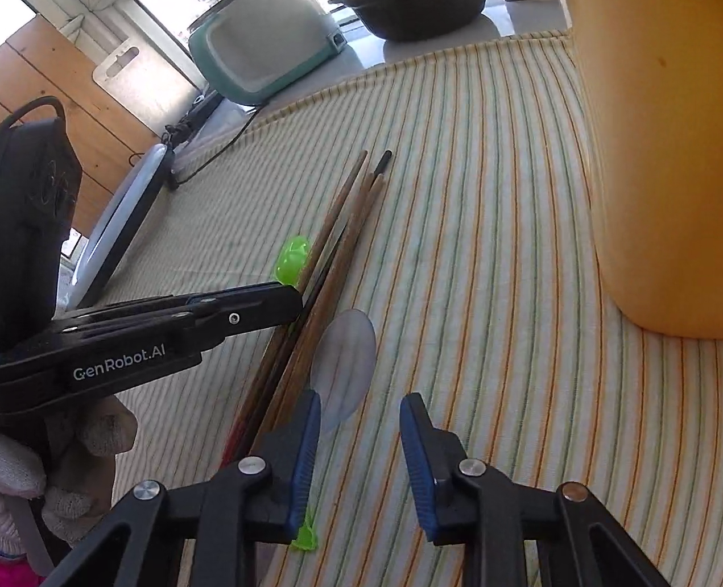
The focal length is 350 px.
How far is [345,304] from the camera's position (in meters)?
0.168

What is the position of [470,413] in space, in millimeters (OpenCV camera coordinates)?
(40, 43, 118)

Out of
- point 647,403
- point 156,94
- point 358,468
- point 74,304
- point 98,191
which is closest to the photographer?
point 647,403

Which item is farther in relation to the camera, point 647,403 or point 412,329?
point 412,329

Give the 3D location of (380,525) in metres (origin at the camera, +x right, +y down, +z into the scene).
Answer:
(0.008, 0.087, 0.111)

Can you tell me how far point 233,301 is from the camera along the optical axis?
139 millimetres

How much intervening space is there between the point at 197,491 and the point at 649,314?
0.147 m

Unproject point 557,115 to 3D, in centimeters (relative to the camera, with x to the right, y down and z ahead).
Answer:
(11.5, -10.5, 16.3)

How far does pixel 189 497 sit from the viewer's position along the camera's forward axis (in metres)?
0.066

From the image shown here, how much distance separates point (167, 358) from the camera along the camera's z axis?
0.357 feet

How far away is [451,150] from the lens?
186 millimetres

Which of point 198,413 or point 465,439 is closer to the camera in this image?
point 465,439

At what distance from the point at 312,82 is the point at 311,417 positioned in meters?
0.385

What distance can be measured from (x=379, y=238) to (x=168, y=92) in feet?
2.165

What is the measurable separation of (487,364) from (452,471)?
5.7 centimetres

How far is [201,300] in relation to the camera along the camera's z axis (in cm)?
13.6

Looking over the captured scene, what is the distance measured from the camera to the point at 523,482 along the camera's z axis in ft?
0.319

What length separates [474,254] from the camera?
0.149 metres

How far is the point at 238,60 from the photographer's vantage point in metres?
0.328

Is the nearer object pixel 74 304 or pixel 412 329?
pixel 412 329

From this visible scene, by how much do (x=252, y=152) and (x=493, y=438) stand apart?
12.42 inches

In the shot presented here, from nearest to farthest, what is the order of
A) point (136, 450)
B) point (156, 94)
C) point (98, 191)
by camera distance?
point (136, 450) → point (98, 191) → point (156, 94)

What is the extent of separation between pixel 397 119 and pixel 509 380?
192 mm
